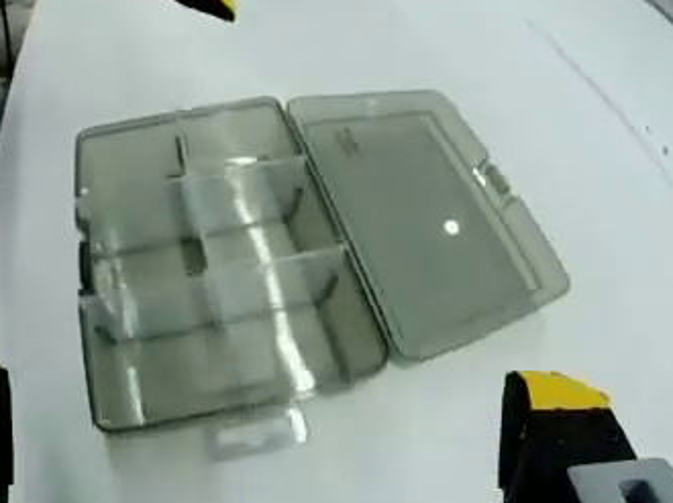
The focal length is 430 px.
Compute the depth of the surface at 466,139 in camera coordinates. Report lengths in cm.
approx. 26.6 cm

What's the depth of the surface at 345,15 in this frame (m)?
approx. 0.384 m

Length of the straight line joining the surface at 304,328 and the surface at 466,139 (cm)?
approx. 15.7 cm

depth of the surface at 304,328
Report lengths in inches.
approx. 8.4 in

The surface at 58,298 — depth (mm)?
approx. 197 mm

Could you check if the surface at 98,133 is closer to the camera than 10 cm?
nope

